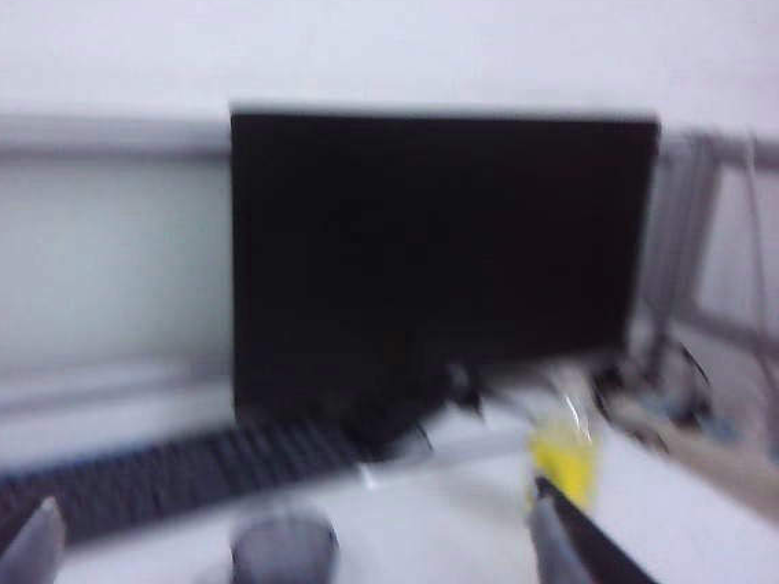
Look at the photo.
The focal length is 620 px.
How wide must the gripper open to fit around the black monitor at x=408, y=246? 29.1 centimetres
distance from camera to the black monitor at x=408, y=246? 66.9 centimetres
